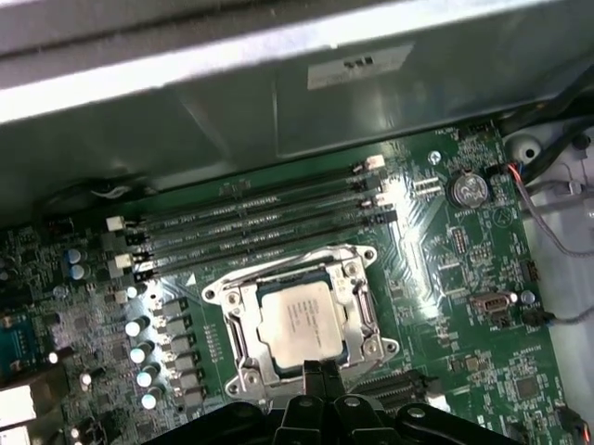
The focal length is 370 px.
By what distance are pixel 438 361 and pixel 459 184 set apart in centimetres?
10.4

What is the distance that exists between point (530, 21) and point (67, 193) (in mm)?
188

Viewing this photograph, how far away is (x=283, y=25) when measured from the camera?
0.214 feet

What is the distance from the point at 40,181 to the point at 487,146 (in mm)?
232

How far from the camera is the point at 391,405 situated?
7.95 inches

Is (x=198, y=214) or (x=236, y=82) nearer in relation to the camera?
(x=236, y=82)

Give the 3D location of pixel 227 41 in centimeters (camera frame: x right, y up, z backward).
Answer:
(-1.2, 3.3, -6.5)

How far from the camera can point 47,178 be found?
0.15m

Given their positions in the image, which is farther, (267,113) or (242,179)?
(242,179)

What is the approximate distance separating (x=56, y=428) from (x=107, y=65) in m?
0.21

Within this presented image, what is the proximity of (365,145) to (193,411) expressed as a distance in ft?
0.60

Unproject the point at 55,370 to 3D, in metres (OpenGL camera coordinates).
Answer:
(-0.131, -0.078, -0.197)

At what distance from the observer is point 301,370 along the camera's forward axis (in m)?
0.21

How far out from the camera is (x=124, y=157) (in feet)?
0.48

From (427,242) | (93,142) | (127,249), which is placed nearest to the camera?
(93,142)

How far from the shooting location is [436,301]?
21.5cm

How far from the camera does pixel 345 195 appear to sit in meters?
0.21

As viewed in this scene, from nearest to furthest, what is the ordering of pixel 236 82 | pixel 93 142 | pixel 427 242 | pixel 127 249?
pixel 236 82, pixel 93 142, pixel 127 249, pixel 427 242

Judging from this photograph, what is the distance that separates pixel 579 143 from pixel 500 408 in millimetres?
175

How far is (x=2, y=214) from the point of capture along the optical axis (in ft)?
0.59

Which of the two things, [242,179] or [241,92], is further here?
[242,179]

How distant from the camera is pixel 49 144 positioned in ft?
0.38

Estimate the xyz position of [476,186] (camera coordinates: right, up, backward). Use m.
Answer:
(0.104, 0.023, -0.212)
